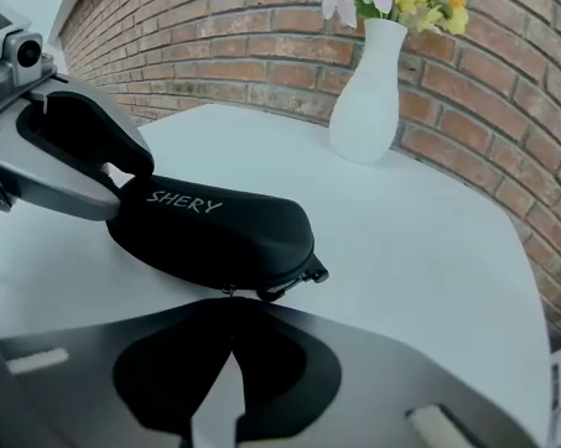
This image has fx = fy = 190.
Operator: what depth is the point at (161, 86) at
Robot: 49.8 cm
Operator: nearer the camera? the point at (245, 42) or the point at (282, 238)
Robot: the point at (282, 238)
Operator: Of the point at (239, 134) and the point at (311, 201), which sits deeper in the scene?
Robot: the point at (239, 134)
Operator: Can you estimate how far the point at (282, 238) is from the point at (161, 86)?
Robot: 77.6 cm
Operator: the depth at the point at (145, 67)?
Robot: 46.5 cm
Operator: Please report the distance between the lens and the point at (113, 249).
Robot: 12.6 cm
